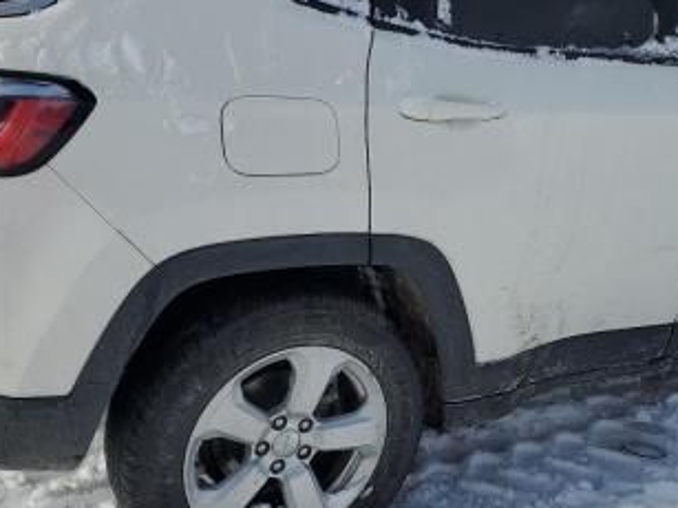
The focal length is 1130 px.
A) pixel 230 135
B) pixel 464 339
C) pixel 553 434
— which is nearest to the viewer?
pixel 230 135

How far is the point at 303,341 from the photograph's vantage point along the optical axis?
280 cm

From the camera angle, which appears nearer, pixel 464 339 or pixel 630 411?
pixel 464 339

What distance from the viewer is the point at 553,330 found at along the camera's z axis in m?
3.18

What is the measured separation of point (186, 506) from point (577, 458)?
4.48ft

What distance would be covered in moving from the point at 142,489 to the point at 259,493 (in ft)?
1.04

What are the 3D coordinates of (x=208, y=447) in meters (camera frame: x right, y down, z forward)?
(-0.33, 0.49, 2.92)

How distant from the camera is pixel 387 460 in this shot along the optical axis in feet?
9.91

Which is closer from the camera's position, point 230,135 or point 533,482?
point 230,135

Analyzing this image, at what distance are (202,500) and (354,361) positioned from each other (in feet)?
1.65

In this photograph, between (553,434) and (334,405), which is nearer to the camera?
(334,405)

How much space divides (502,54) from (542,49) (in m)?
0.14

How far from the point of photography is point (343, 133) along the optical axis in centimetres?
267

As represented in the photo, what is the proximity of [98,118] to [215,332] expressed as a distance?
1.91ft

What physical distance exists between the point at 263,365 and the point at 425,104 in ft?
2.46

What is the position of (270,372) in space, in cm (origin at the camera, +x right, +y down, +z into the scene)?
(-17, 30, 290)

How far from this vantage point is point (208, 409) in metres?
2.75

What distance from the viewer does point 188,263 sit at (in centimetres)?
261

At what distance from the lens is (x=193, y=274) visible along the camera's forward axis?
2.63 meters

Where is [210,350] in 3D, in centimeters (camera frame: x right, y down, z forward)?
(-30, 23, 271)

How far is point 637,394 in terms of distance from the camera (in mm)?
3996

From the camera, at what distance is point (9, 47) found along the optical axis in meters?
2.43

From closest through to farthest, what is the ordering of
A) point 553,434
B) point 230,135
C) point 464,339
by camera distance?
1. point 230,135
2. point 464,339
3. point 553,434
